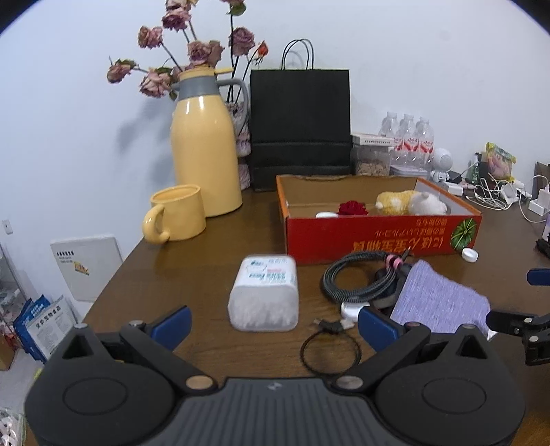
[request] How far is the spot at [218, 175] from where the picture was taken? In inches, please.
[reply] 19.0 inches
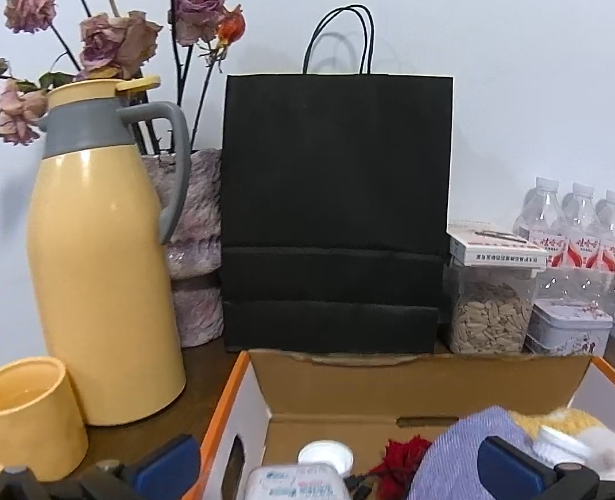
[request] How far is the spot at [432, 143] from where the picture was taken? In inches, please.
[reply] 17.0 inches
